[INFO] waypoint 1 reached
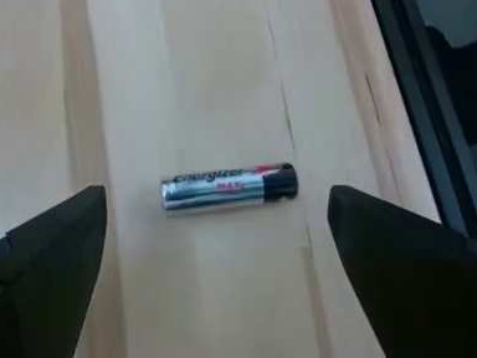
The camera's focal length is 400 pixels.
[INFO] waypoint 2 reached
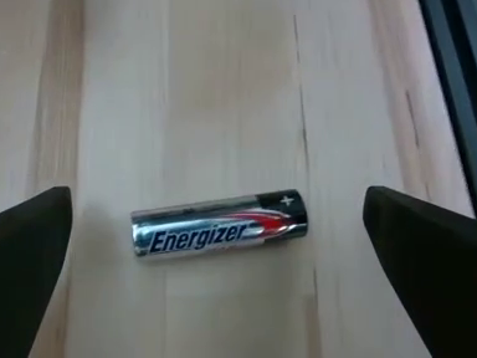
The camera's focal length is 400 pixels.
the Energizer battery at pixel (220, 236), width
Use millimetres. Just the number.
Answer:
14
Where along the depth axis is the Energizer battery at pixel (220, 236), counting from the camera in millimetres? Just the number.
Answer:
113
